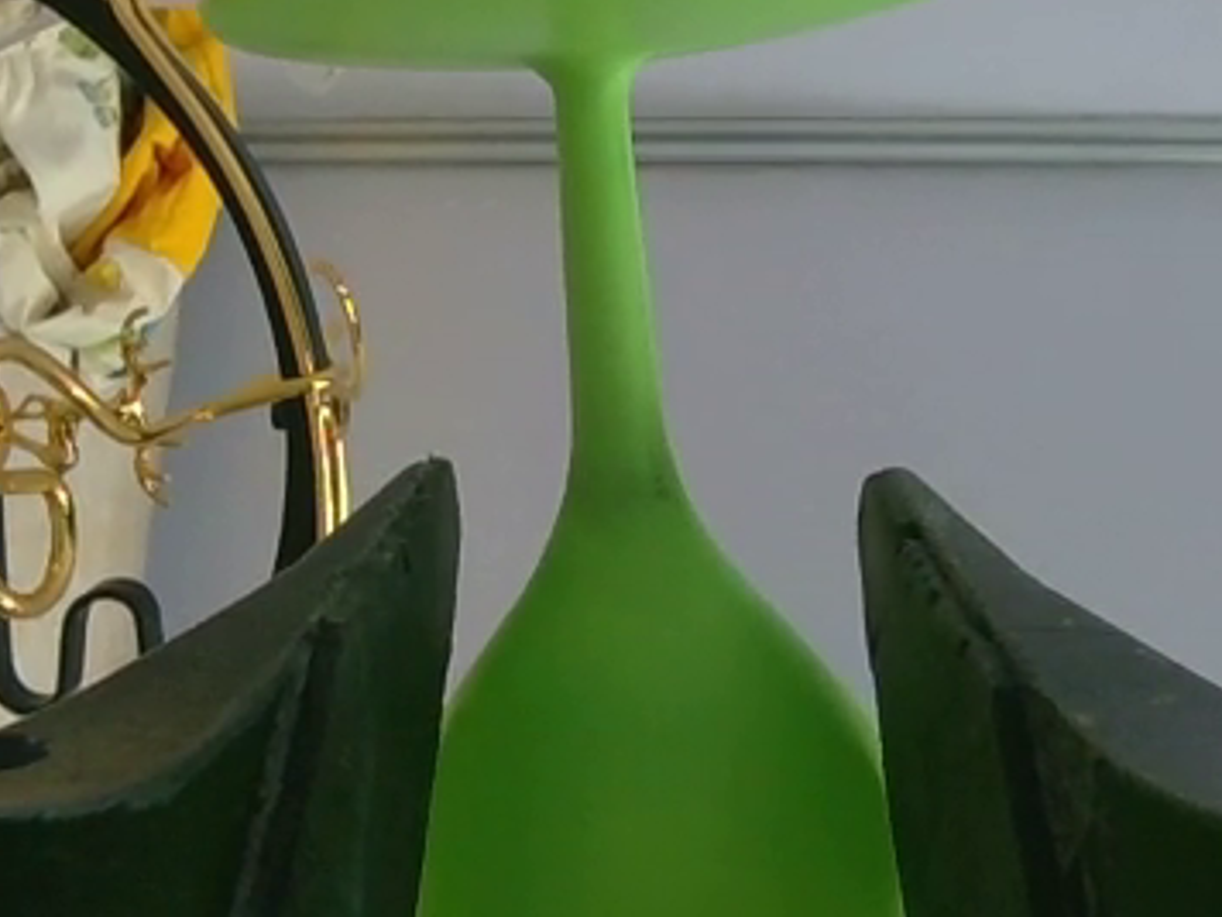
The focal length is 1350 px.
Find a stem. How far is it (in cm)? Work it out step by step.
Pixel: (623, 455)
Edge pixels: (609, 62), (624, 495)
Size in pixels = √((624 - 609)² + (495 - 62)²) = 433 px
Actual size ≈ 4.4 cm
Depth = focal length × actual size / size in pixels = 1350 × 4.4 / 433 = 13.7 cm
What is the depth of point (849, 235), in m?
1.004
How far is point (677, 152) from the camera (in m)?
1.005
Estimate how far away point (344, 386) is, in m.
0.334
